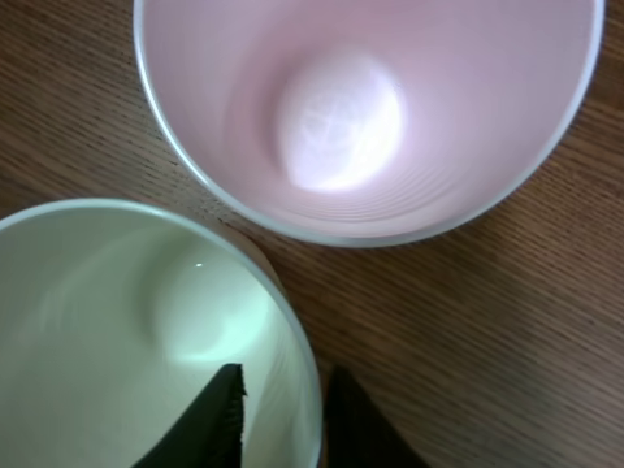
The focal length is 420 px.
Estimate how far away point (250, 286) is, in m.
0.153
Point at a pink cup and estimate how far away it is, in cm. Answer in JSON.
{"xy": [363, 116], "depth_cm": 15.0}
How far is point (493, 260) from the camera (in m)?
0.154
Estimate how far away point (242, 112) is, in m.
0.136
